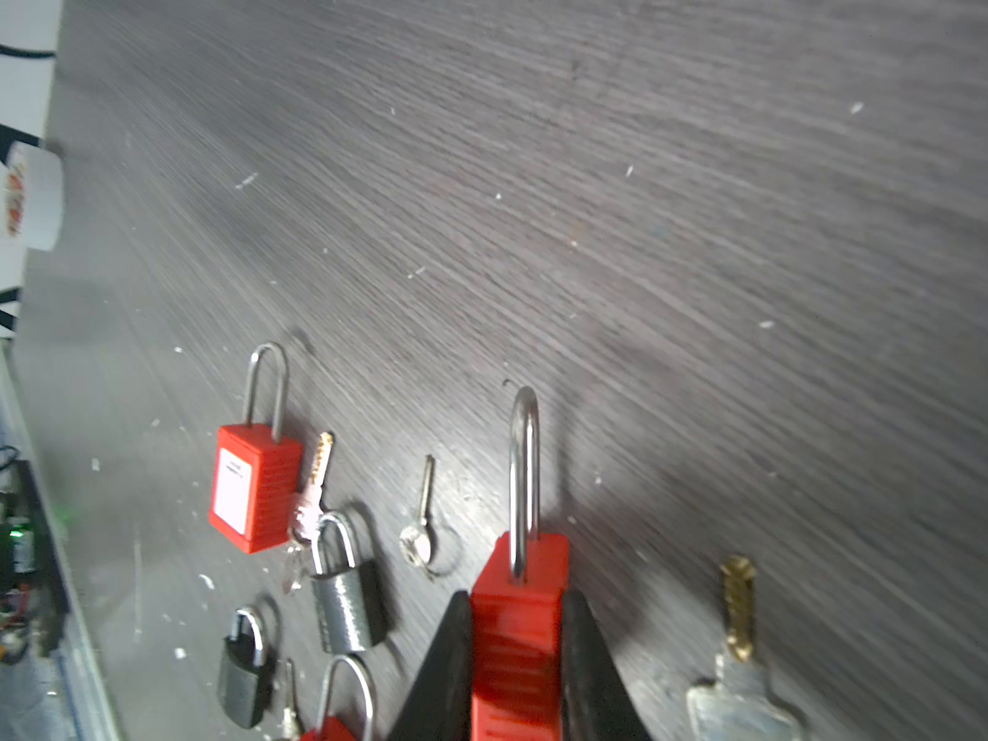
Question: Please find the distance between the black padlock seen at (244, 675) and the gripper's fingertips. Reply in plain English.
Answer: roughly 186 mm

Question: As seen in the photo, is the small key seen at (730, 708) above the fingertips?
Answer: No.

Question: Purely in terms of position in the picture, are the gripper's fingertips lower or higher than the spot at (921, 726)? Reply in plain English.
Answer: The gripper's fingertips are higher in the picture.

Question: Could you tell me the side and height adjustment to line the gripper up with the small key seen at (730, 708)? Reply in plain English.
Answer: Move 54 mm right and 28 mm down.

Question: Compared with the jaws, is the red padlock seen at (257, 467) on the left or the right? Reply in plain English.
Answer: Hmm, left.

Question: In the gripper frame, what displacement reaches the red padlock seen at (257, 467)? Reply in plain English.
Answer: Shift 110 mm left, 27 mm down and 83 mm forward.

